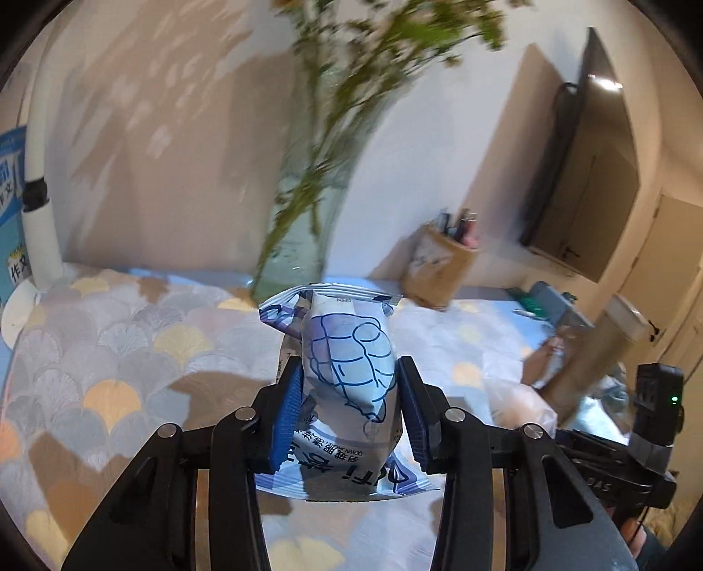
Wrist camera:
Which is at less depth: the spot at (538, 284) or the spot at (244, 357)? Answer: In this photo, of the spot at (538, 284) and the spot at (244, 357), the one closer to the camera is the spot at (244, 357).
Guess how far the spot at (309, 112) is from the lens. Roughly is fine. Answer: Measured from the camera, the spot at (309, 112) is 199 mm away.
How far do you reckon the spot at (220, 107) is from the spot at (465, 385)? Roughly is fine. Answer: distance from the spot at (220, 107) to the spot at (465, 385) is roughly 427 mm
